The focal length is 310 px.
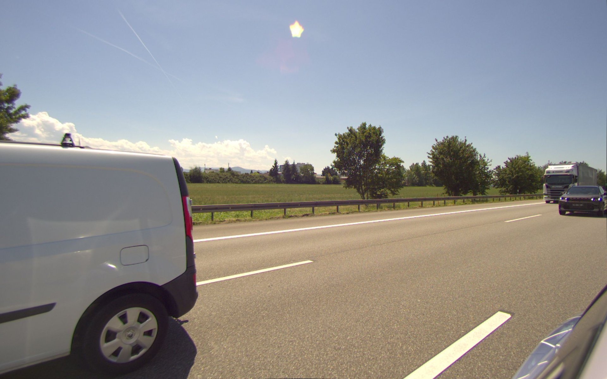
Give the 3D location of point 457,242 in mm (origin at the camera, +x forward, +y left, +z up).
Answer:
(8416, -4253, -1468)

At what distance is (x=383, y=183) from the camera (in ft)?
101

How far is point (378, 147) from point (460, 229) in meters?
17.8

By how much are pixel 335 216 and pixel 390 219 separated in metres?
2.68

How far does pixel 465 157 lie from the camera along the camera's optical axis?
3888cm

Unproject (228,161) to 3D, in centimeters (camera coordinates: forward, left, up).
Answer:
(357, 80, 27)

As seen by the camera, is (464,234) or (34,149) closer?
(34,149)

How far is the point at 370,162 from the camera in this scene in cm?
2806

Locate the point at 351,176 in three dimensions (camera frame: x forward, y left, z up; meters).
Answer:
(28.43, -4.70, 0.83)

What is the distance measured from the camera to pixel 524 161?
53.0m

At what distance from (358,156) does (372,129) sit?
3.05 metres

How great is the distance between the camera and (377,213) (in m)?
17.7

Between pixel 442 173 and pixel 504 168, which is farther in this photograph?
pixel 504 168

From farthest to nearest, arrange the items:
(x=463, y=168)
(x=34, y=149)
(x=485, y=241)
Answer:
(x=463, y=168)
(x=485, y=241)
(x=34, y=149)

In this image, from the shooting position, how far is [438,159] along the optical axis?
40585mm

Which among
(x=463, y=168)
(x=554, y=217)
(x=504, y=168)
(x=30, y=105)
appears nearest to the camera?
(x=30, y=105)

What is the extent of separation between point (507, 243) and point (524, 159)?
60.5m

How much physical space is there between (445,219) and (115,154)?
1445 cm

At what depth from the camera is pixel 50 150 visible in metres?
2.40

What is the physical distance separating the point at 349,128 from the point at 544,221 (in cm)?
1808

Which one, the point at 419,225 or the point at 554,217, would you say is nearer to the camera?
the point at 419,225

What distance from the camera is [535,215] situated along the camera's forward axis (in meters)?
16.1

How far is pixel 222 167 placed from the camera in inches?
128
